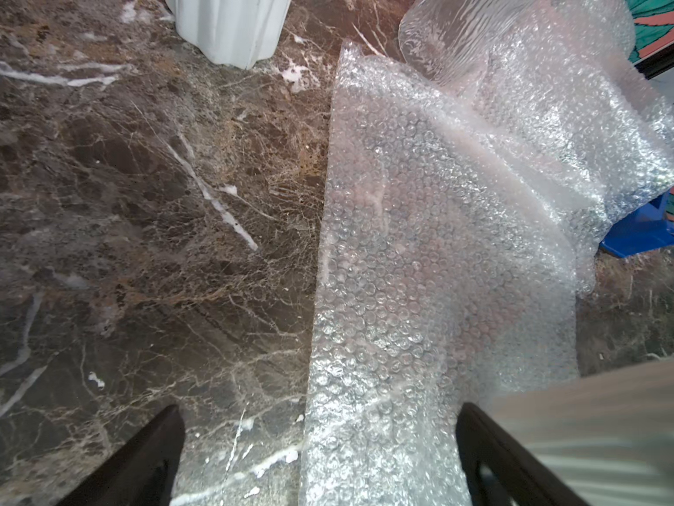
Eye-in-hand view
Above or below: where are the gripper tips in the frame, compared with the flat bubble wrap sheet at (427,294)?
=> below
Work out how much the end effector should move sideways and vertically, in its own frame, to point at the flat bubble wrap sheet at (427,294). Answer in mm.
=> right: 96; down: 57
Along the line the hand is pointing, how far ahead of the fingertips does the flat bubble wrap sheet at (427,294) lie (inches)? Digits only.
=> 5.9
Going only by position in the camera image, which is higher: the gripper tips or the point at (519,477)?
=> the gripper tips
